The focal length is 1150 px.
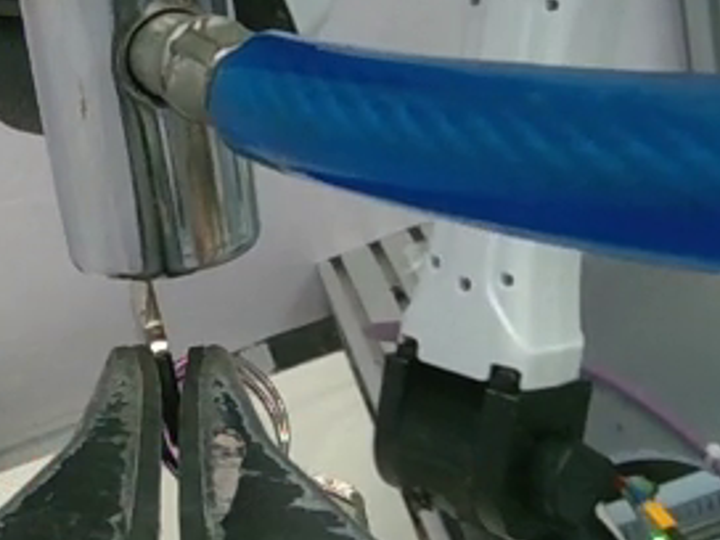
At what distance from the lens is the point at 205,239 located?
121 mm

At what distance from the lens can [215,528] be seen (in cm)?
8.7

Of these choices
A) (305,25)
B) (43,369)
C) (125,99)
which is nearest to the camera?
(125,99)

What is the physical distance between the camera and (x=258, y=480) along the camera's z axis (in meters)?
0.10

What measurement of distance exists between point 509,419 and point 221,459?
377 millimetres

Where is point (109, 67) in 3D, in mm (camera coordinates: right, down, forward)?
(-26, -21, 117)

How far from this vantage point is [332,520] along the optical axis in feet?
0.30

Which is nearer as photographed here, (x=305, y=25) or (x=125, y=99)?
(x=125, y=99)

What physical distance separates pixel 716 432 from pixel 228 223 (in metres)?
0.55

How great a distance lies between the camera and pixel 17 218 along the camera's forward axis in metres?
0.75

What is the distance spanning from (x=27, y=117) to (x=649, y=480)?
0.42 m

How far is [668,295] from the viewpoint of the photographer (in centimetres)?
72.1

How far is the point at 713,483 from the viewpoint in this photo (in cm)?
59.9

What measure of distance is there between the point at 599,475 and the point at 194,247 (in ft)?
1.40

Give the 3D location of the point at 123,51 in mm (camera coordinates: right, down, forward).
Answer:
(-25, -23, 117)

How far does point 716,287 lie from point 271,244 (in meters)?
0.29

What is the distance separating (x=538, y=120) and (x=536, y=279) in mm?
399

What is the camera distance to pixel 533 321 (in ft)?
1.55

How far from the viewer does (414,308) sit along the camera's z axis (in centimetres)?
49.8

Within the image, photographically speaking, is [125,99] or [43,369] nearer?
[125,99]

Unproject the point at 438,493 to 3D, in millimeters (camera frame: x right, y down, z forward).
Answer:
(30, 94, 496)

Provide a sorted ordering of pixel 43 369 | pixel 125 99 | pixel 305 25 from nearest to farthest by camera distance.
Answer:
pixel 125 99 → pixel 305 25 → pixel 43 369
